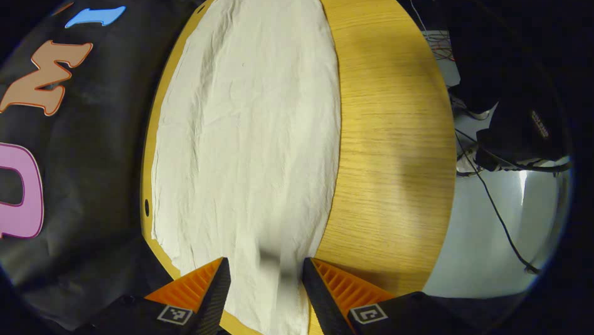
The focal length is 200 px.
The distance between the camera and pixel 204,261 comes out to 198 mm.
Measured from the camera, pixel 313,176 is 123 mm away.
The estimated depth of pixel 405,85 from the camera is 93 mm.
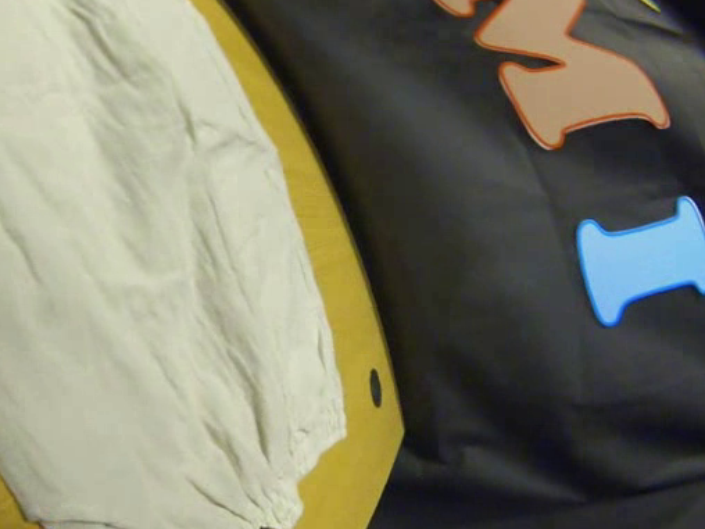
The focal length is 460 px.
The distance between the camera and pixel 425,513 comes out to 738 mm.
Measured from the camera, pixel 476,215 is 639 mm away.
The estimated depth of pixel 221,38 from the camera is 537 mm.
